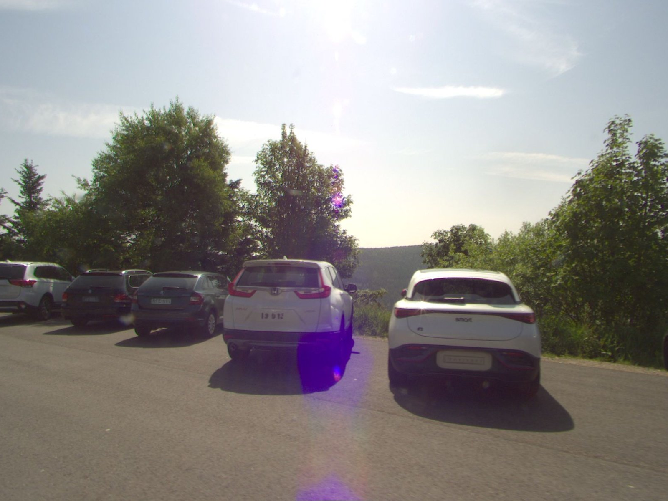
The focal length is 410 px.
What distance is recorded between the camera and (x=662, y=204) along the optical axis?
30.7 feet

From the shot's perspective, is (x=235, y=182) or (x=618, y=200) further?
(x=235, y=182)

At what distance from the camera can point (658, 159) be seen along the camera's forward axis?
944 cm

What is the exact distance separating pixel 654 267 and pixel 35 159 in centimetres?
3436

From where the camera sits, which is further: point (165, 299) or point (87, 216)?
point (87, 216)

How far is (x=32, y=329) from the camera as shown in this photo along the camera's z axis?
386 inches

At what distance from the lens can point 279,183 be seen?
21.7 m

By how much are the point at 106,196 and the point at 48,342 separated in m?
10.3

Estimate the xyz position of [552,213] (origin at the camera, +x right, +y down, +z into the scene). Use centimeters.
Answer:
(563, -90, 1061)

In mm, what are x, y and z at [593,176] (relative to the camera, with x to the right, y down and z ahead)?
(6651, -1824, 10593)

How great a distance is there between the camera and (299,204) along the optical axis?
19.5 meters

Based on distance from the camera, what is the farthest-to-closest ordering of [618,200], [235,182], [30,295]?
[235,182]
[30,295]
[618,200]

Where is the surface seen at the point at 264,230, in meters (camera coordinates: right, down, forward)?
(-3.61, -0.98, 21.14)

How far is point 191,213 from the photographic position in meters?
20.9

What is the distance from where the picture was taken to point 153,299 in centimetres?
863

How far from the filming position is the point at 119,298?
10016 mm

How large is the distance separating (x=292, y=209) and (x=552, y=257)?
11.6 m

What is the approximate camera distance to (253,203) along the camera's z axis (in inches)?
755

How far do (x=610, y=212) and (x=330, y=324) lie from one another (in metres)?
7.45

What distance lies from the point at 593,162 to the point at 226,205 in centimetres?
1355

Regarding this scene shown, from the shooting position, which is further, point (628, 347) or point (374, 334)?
point (374, 334)

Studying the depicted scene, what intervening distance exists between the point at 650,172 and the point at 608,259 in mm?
2126

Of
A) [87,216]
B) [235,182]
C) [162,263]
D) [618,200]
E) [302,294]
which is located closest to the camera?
[302,294]
